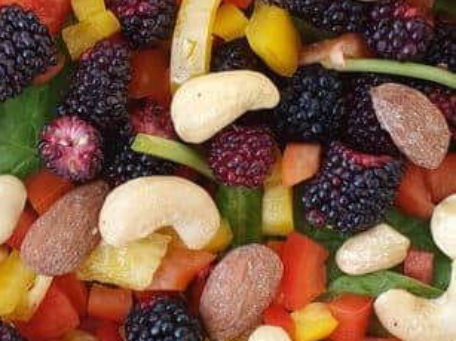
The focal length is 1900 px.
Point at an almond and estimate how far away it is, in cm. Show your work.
Location: (66, 232)
Endpoints: (34, 270), (104, 183)
Size in pixels = √((104 - 34)² + (270 - 183)²) = 112 px
Actual size ≈ 2.1 cm
Distance from the camera = focal length × actual size / size in pixels = 1900 × 2.1 / 112 = 35.6 cm
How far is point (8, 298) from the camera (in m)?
0.36
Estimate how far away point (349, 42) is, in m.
0.36
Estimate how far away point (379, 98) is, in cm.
35.2
